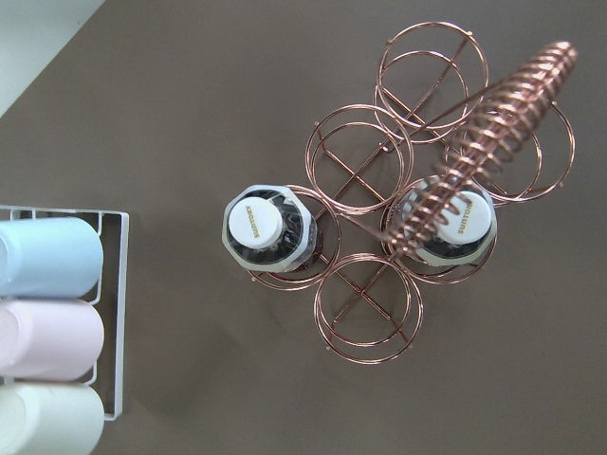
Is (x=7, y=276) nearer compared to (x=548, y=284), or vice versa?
(x=7, y=276)

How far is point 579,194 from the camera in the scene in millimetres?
448

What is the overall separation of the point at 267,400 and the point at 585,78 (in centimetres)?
47.9

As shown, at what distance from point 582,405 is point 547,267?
14.7 centimetres

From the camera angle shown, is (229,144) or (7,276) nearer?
(7,276)

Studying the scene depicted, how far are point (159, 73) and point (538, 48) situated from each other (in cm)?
40.9

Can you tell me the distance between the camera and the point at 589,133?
44.5 centimetres

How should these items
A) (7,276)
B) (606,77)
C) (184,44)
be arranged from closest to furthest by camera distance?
(7,276), (606,77), (184,44)

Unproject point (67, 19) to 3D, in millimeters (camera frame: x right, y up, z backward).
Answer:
(-332, 297, -618)

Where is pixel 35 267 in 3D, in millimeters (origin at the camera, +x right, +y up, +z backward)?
(-211, -30, -346)

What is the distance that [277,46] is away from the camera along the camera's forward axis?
0.487 metres

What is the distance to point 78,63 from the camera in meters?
0.521

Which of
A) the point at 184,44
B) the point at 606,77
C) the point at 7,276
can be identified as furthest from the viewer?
the point at 184,44

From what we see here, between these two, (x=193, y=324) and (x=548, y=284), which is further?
(x=193, y=324)

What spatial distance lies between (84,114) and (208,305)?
27.0cm

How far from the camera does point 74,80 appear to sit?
52.2cm

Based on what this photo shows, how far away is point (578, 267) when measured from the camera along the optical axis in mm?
450

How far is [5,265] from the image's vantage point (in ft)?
1.093

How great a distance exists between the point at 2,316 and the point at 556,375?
51.8 centimetres

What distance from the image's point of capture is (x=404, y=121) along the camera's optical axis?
46.7 cm

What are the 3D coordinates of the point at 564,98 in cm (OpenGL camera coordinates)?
(26.5, 13.4, -44.7)

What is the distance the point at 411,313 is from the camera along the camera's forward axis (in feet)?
1.559

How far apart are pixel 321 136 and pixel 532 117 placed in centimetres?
28.2
